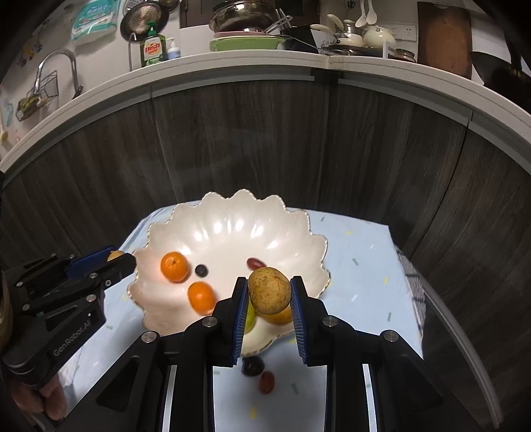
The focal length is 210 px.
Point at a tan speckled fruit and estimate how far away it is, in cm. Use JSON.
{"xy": [269, 290], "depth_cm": 10.2}
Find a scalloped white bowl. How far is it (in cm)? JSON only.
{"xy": [218, 233], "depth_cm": 35.9}
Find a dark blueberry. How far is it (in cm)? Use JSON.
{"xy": [253, 365], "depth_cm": 19.6}
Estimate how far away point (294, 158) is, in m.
0.551
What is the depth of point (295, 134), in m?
0.503
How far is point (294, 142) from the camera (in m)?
0.517
